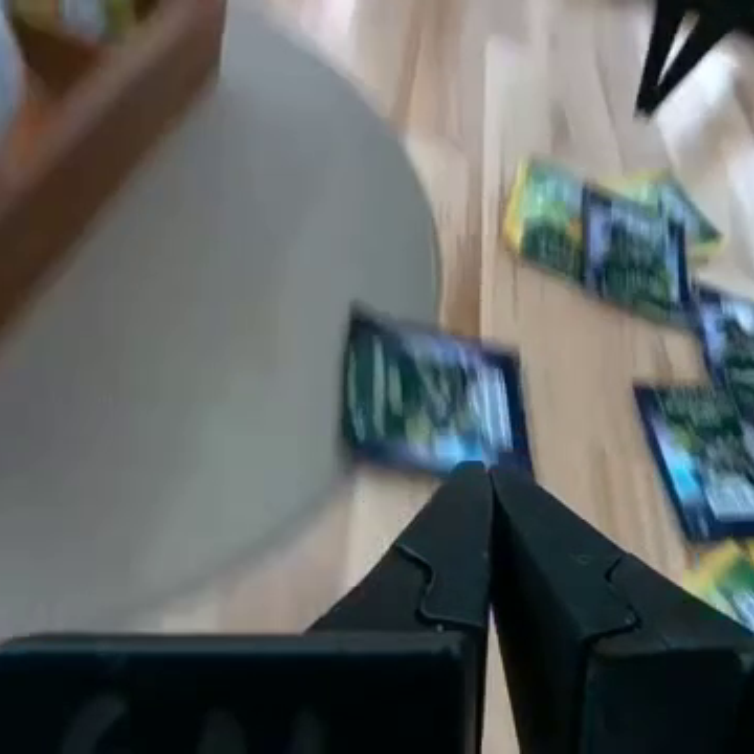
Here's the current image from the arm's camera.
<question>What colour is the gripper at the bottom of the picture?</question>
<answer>Black</answer>
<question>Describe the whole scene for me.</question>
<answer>A black gripper points down at a wooden surface where several flat, colourful packets are scattered, mostly on the right. One packet lies by itself near the gripper's tip, overlapping the edge of a large rounded grey-white surface on the left. A brown, wooden-looking edge crosses the top left corner, and the picture is rather blurry.</answer>
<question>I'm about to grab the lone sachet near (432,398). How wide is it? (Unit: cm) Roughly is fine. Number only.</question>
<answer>7</answer>
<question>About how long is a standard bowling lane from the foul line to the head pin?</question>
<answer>It is about 18.3 metres, or 60 feet, long.</answer>
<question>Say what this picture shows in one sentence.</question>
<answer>A blurry view shows a black gripper above small flat packets on a wooden surface, beside a large rounded pale surface.</answer>
